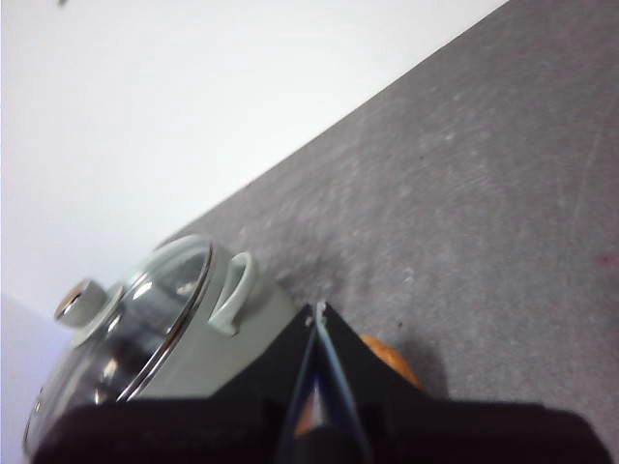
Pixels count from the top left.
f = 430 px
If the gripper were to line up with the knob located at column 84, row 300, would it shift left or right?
Left.

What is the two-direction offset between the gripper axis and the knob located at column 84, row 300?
19.9 centimeters left, 11.9 centimeters down.

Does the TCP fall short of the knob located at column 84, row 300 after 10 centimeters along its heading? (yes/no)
Yes.

